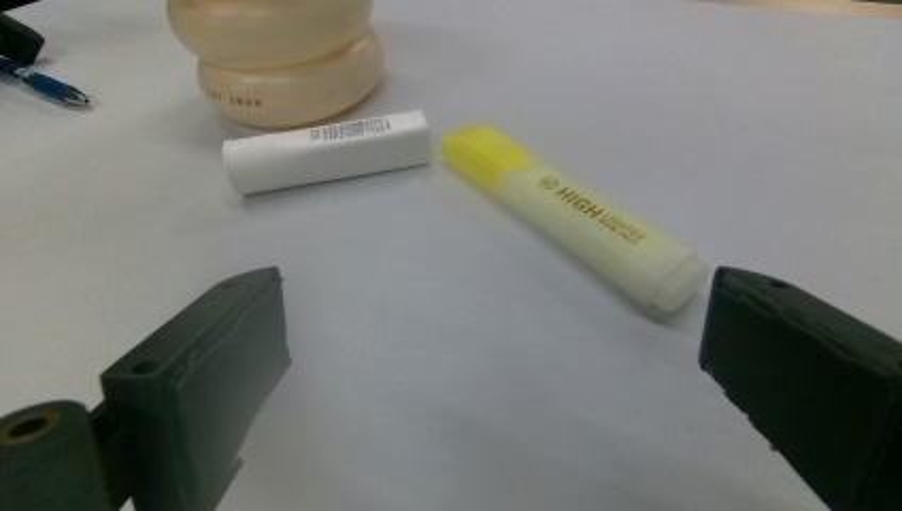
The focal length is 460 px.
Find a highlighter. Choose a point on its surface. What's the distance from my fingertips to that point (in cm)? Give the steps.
Where the fingertips would meet: at (486, 281), depth ≈ 11.2 cm
Highlighter: at (652, 267), depth ≈ 14.4 cm
Ahead = object depth − fingertip depth = 14.4 − 11.2 = 3.2 cm
Right of the fingertips ≈ 5.4 cm
Down from the fingertips ≈ -0.3 cm
Distance = √(ahead² + right² + down²) = √(3.2² + 5.4² + (-0.3)²) = 6.3 cm
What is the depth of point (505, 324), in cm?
15.0
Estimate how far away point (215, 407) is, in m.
0.07
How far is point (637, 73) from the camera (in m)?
0.26
